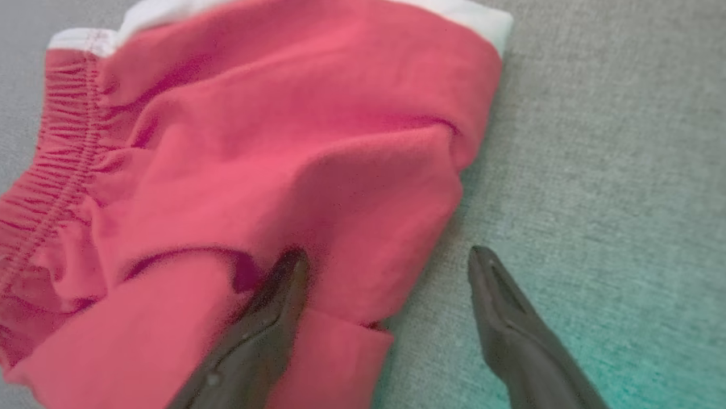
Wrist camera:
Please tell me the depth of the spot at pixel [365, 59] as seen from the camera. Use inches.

~3.9 in

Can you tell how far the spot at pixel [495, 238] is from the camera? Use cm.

~11.0 cm

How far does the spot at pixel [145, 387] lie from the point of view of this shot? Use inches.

~3.2 in

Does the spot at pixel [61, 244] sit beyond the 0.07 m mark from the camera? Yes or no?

Yes

